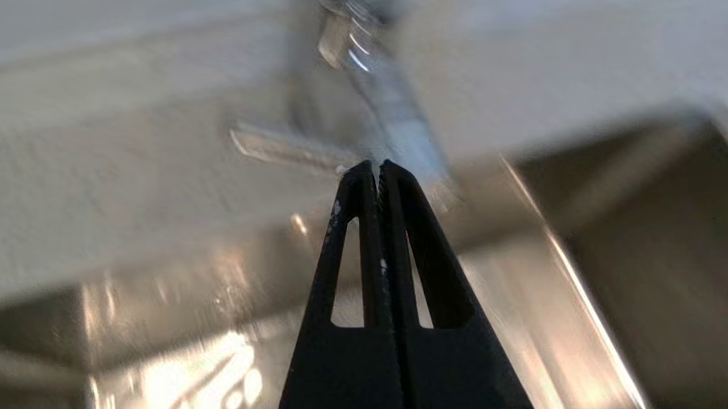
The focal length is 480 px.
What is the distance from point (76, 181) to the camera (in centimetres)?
27.1

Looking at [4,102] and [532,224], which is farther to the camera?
[532,224]

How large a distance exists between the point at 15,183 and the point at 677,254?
1.579 ft

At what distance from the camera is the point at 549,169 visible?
1.396 feet

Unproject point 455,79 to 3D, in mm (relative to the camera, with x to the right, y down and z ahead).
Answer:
(70, -97, 371)

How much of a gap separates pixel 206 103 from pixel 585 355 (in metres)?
0.425

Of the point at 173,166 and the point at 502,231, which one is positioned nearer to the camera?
the point at 173,166

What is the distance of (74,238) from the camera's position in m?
0.257

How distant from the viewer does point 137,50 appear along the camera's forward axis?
29.7 centimetres

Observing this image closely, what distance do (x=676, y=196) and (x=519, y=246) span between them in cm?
16.1

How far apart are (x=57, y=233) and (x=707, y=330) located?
464 millimetres

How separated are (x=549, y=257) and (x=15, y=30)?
0.501 m

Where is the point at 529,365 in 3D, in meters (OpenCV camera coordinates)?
(0.160, 0.157, 0.473)

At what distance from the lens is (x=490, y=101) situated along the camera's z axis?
0.365 m

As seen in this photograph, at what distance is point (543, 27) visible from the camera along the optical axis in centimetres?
39.1

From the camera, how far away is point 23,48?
0.271m

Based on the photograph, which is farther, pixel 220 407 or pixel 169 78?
pixel 220 407

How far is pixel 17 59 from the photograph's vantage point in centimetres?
27.6

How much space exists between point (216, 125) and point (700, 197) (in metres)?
0.370

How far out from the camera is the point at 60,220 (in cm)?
26.1

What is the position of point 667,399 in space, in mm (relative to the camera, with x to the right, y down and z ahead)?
(265, 171, 429)
